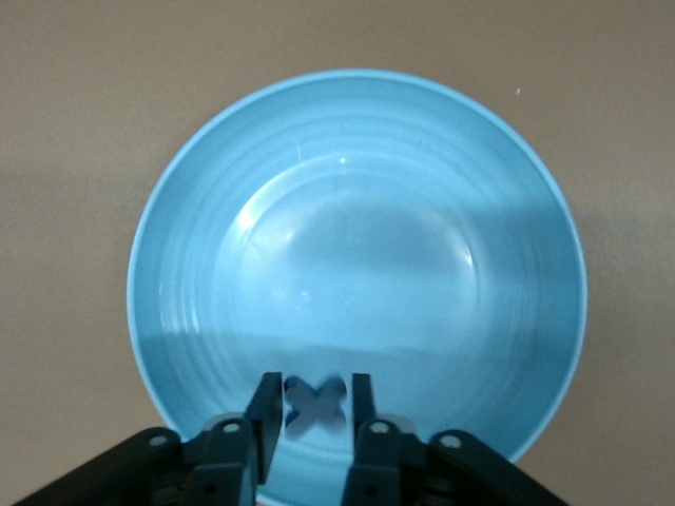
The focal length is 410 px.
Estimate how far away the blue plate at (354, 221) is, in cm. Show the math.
Real span ≈ 19.2 cm
Edge pixels: (134, 244), (584, 273)
Apparent span = √((584 − 134)² + (273 − 244)²) = 451 px
Depth = focal length × real span ÷ apparent span = 410 × 19.2 ÷ 451 = 17.5 cm
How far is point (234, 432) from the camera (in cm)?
11.6
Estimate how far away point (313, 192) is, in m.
0.192
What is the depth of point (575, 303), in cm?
17.5
